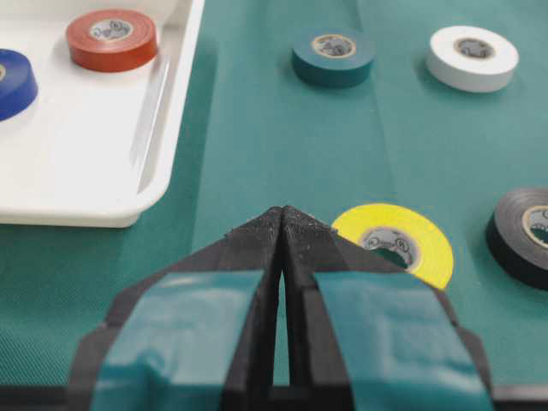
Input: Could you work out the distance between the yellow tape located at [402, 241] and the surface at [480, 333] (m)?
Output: about 0.069 m
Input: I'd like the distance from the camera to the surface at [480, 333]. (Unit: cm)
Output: about 30.2 cm
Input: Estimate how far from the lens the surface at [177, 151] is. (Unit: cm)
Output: about 39.4 cm
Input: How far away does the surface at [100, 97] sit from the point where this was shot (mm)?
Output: about 436 mm
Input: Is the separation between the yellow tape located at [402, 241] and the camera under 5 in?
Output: no
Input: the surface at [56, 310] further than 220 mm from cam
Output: yes
